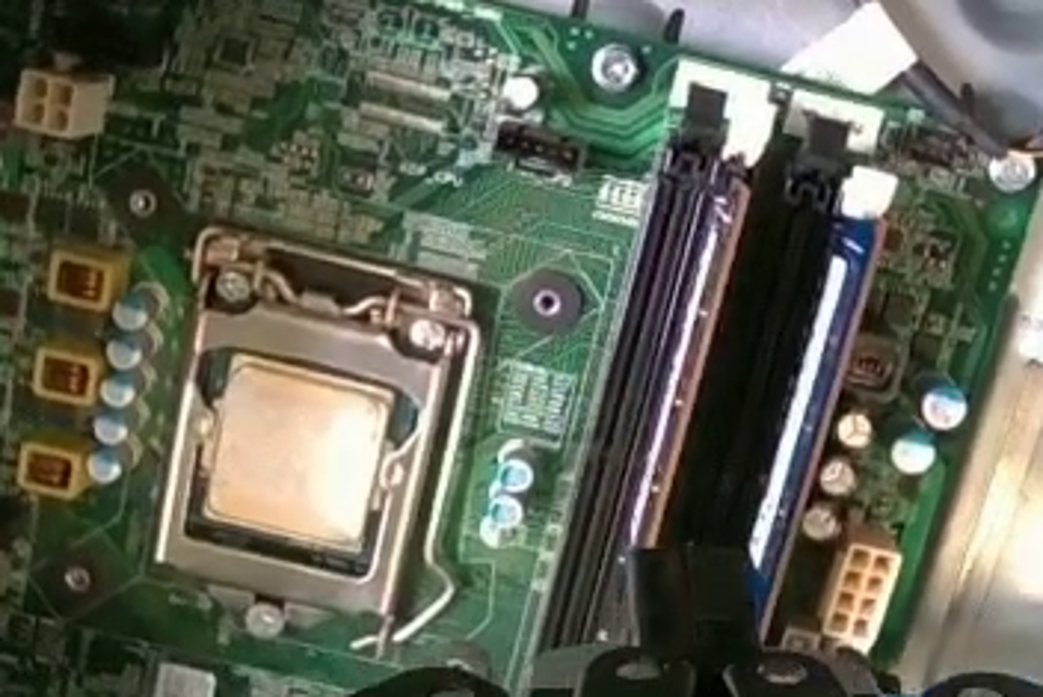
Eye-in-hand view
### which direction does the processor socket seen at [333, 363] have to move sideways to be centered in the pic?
right

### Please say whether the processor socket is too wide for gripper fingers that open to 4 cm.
Yes.

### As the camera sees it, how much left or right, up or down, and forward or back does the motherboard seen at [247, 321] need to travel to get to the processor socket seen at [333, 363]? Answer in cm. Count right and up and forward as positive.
[1.5, -0.7, 0.0]

